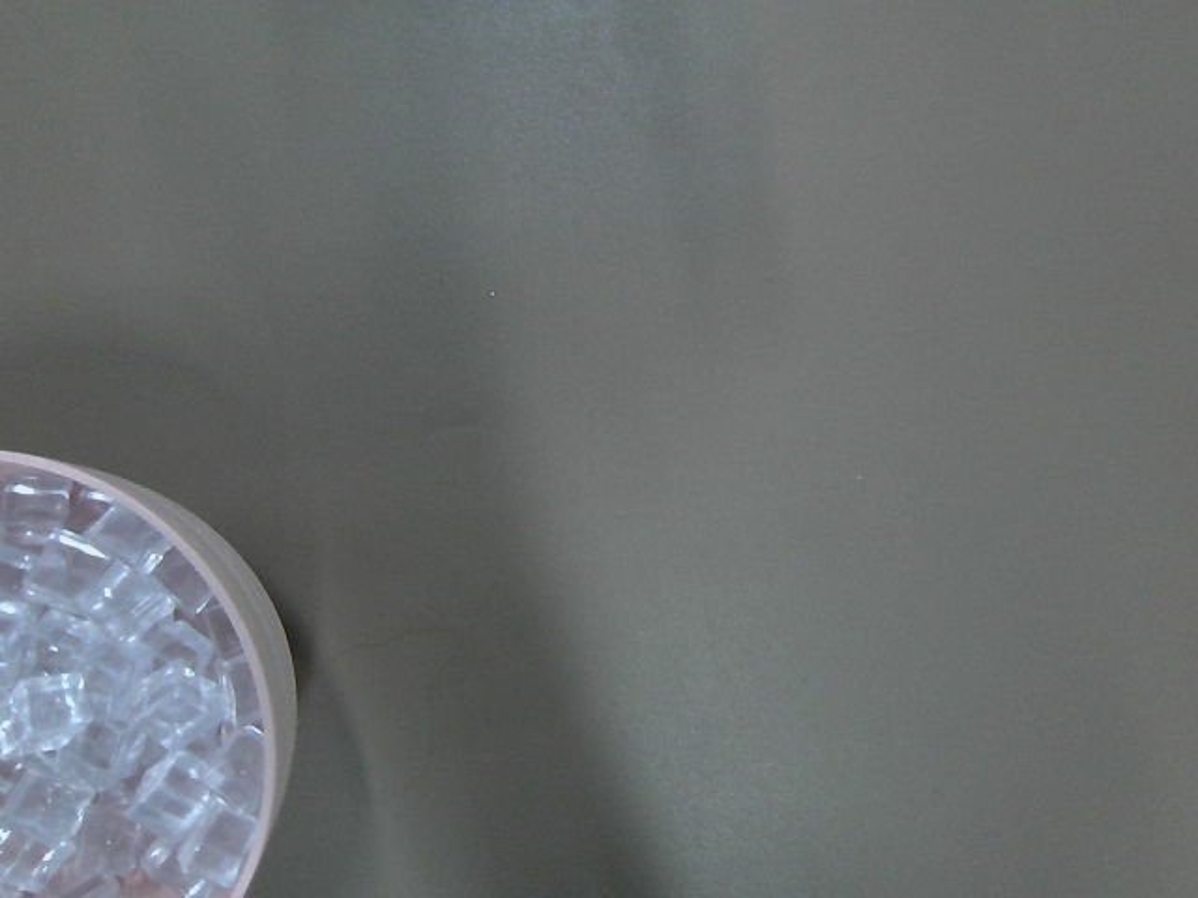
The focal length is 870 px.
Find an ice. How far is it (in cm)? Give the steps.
Location: (173, 794)
Endpoints: (148, 828), (198, 758)
Apparent size = √((198 − 148)² + (828 − 758)²) = 86 px
Real size ≈ 3.2 cm
Distance from the camera = focal length × real size / apparent size = 870 × 3.2 / 86 = 32.4 cm
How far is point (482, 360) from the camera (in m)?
0.371
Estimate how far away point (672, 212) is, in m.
0.367
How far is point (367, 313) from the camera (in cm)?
37.2
